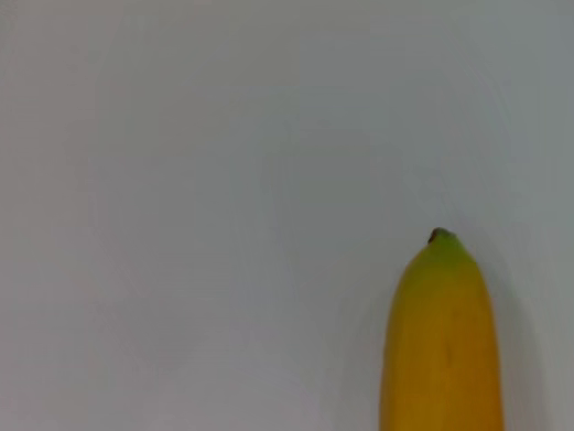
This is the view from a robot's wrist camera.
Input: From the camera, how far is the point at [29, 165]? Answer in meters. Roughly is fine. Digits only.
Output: 0.35
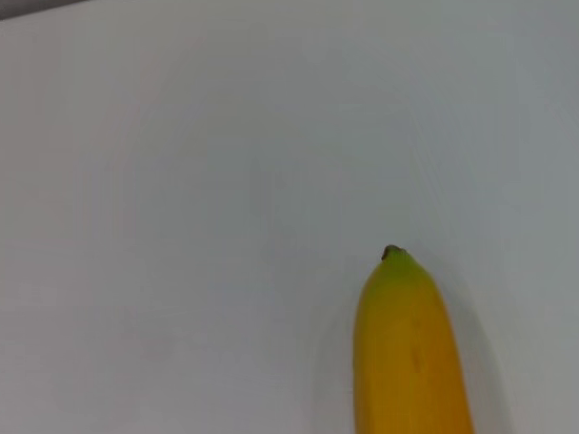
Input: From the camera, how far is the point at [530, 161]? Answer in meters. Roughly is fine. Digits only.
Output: 0.31
